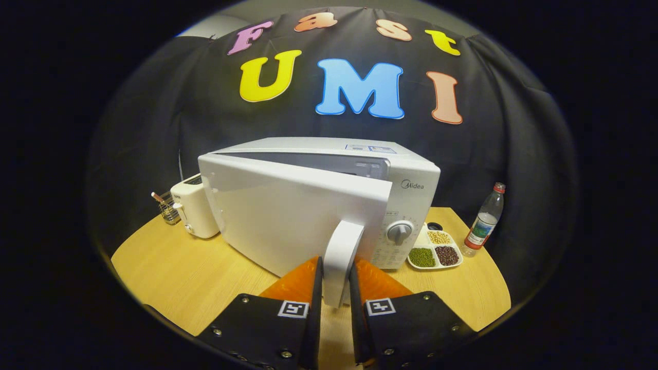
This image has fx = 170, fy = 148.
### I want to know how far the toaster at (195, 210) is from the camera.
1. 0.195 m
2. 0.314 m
2

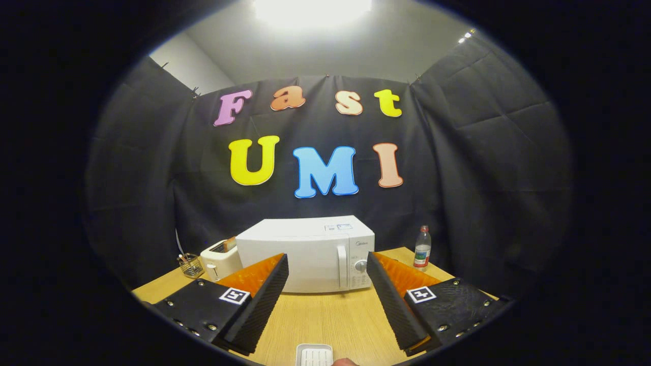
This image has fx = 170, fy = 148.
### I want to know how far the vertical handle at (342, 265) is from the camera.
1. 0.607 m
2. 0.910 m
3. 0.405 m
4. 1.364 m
3

